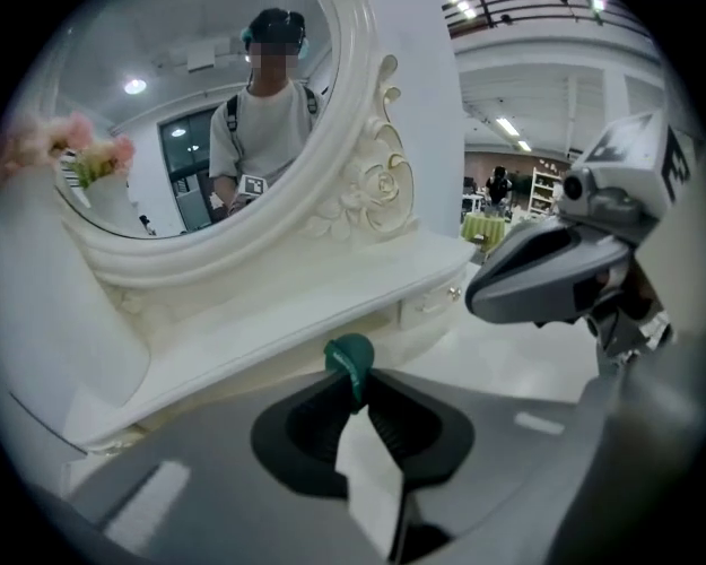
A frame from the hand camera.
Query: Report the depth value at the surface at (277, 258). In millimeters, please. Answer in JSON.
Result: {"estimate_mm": 213}
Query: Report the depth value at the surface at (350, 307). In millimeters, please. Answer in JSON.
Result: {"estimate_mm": 169}
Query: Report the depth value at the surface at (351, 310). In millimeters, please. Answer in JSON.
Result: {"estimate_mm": 169}
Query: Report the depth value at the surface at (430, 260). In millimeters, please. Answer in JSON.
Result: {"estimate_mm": 235}
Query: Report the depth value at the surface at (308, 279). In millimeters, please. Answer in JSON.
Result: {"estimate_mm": 223}
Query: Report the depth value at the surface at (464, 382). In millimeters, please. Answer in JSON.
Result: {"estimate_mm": 167}
